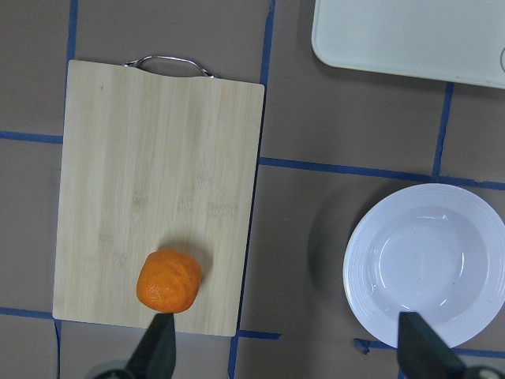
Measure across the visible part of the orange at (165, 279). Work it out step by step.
True size ≈ 6.9 cm
Edge pixels: (141, 270), (197, 292)
Size in pixels = √((197 − 141)² + (292 − 270)²) = 60 px
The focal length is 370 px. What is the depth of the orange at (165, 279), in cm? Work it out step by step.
Depth = focal length × true size / size in pixels = 370 × 6.9 / 60 = 42.5 cm
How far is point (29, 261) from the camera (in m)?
0.486
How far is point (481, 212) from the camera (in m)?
0.464
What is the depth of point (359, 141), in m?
0.481
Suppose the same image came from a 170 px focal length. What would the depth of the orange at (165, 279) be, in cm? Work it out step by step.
Depth = focal length × true size / size in pixels = 170 × 6.9 / 60 = 19.6 cm
